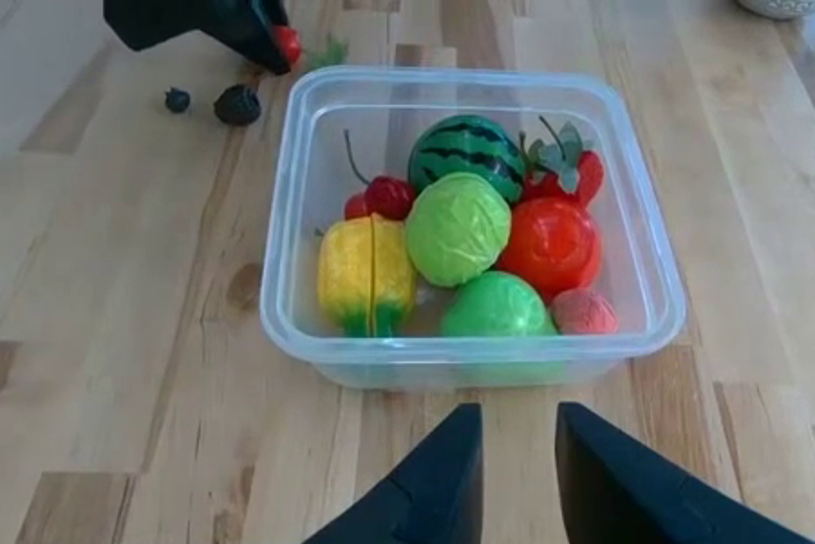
Before I do anything, I need to know how wide the green fruit at 458,217 is.
1. 0.027 metres 2. 0.049 metres
Answer: 2
Q: distance between the green fruit at 458,217 and the yellow pepper at 365,277?
1. 0.193 metres 2. 0.050 metres 3. 0.098 metres 4. 0.025 metres
Answer: 2
What's the camera's distance to the yellow pepper at 365,277?
1. 0.136 metres 2. 0.267 metres
Answer: 2
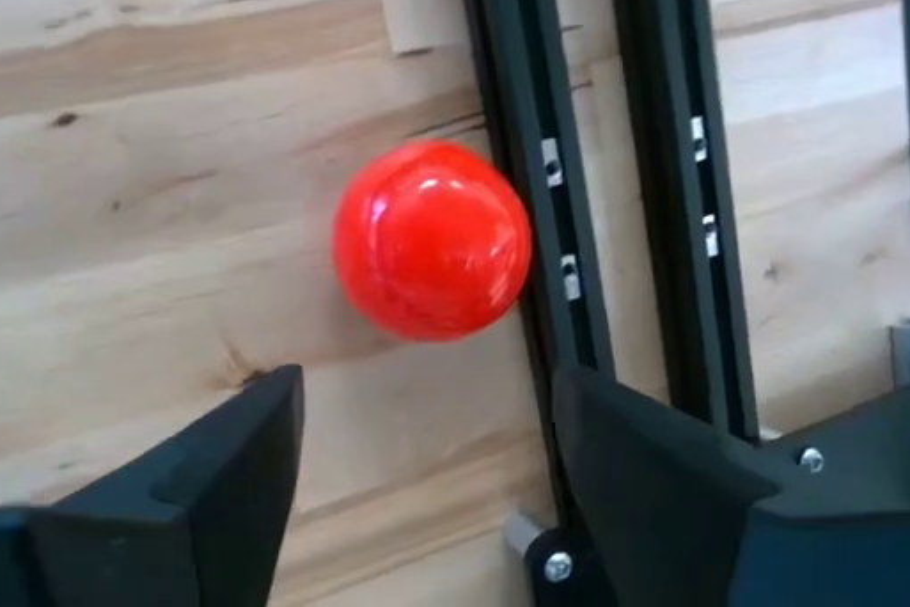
Before I do anything, I need to know how wide the red ball at 431,252 is.
1. 0.086 metres 2. 0.032 metres 3. 0.053 metres
Answer: 3
What's the camera's distance to the red ball at 431,252?
1. 0.018 metres 2. 0.074 metres 3. 0.147 metres 4. 0.037 metres
Answer: 3
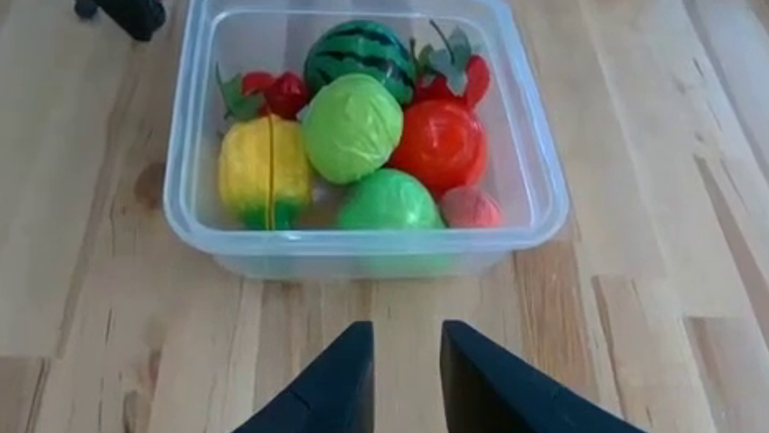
Before I do anything, I need to know how wide the Produce at 351,121 is.
1. 0.030 metres 2. 0.019 metres 3. 0.049 metres 4. 0.012 metres
Answer: 3
What's the camera's distance to the red tomato at 440,153?
1. 0.146 metres 2. 0.273 metres
Answer: 2
